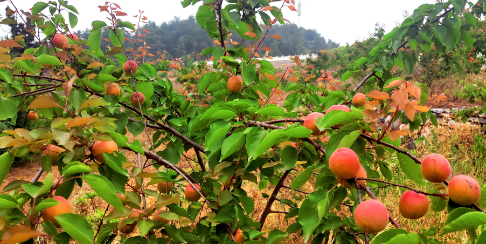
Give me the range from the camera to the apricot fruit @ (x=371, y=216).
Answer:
roughly 37.9 cm
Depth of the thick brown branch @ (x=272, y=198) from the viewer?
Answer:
roughly 76.6 cm
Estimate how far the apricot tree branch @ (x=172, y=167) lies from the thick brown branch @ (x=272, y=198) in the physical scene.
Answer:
roughly 27.5 cm
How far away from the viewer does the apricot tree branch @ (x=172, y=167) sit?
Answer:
roughly 62.1 cm
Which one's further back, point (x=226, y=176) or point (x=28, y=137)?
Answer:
point (x=226, y=176)
